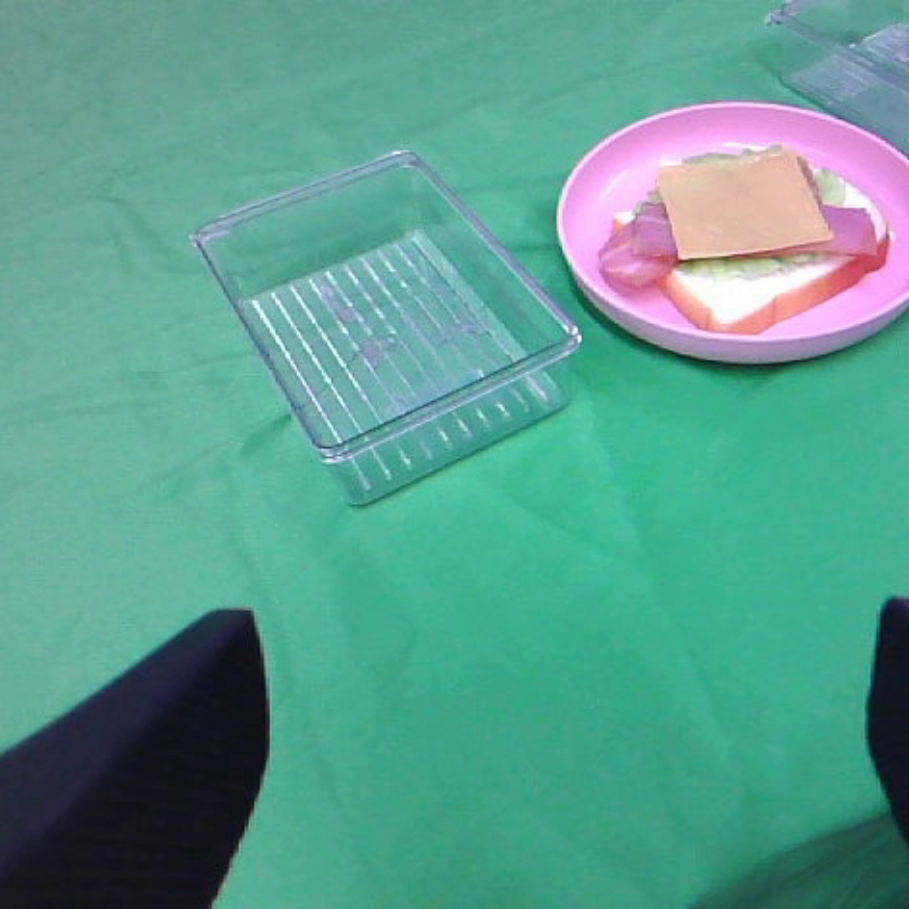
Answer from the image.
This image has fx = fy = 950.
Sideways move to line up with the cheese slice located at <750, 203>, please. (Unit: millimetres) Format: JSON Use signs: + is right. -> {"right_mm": 108}
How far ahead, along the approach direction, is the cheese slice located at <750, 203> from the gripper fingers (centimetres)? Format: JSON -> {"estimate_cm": 42.9}
